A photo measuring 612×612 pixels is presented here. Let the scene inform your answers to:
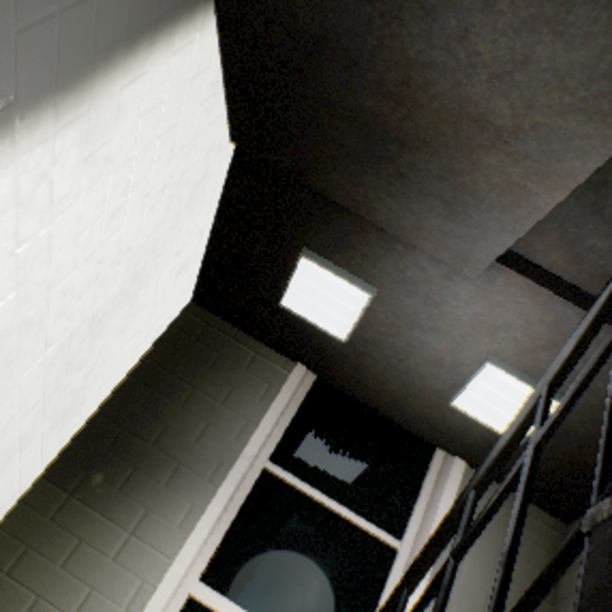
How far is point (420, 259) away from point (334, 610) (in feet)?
6.87

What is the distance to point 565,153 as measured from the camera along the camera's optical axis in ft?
7.45

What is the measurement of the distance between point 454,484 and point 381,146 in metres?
2.60

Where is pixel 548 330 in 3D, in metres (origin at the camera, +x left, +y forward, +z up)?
(-1.31, 3.74, -0.13)

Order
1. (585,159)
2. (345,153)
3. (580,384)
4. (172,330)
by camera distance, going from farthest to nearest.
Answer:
(172,330) > (345,153) > (585,159) > (580,384)

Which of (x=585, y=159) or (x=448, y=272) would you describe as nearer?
(x=585, y=159)

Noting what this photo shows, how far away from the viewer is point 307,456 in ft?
15.1

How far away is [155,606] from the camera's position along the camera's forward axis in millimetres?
3553

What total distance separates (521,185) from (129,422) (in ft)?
8.91

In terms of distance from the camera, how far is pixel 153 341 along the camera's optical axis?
4530mm

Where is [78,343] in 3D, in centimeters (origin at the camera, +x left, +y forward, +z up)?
(108, 323, -18)

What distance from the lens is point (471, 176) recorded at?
2.71 m

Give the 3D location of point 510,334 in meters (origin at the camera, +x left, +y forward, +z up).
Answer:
(-1.14, 3.87, -0.16)

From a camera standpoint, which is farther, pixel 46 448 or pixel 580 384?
pixel 46 448

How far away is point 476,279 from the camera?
12.2 ft

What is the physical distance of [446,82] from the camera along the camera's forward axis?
89.4 inches

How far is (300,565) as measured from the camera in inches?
163

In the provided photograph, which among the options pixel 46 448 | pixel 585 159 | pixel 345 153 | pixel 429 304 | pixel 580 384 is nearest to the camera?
pixel 580 384

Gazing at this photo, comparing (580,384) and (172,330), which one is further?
(172,330)

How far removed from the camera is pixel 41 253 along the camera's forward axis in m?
2.40

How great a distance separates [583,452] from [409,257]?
64.4 inches

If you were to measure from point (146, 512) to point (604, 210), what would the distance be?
2917 millimetres

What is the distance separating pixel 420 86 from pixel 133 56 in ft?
3.21
